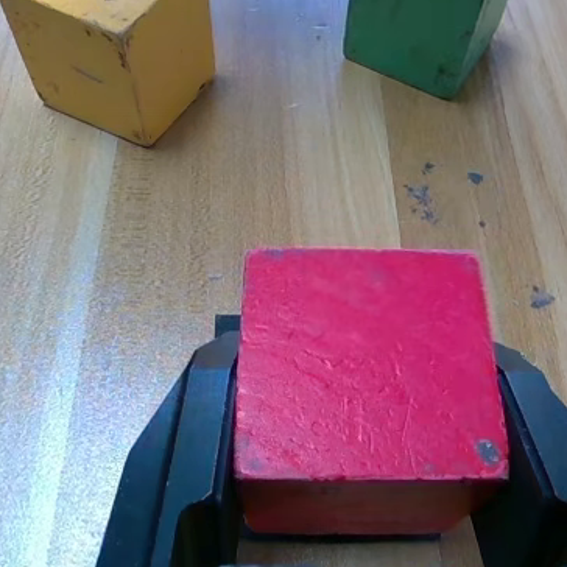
> Pulling a string tight with the red block at (373,432) as the anchor and the yellow block at (109,24) as the far end, which way does it stretch in the image, left or right?
left
> Suppose a toss meant for the yellow block at (109,24) hit the green block at (424,11) instead. Did it go wide to the right or left of the target, as seen by the camera?
right
> A laser rangefinder at the camera fires one pulse that strikes both the green block at (424,11) and the red block at (373,432). Does the reflection off the green block at (424,11) come back later?
yes
> In a nearest-first ordering of the yellow block at (109,24) and the red block at (373,432) by distance from the camera, would placing the red block at (373,432) second be correct or wrong?
wrong
> If the green block at (424,11) were pushed sideways toward the image's nearest edge, would it go left or right?
right
> To group a napkin with the red block at (373,432), which side of the photo, right or left, should it be placed on?
right
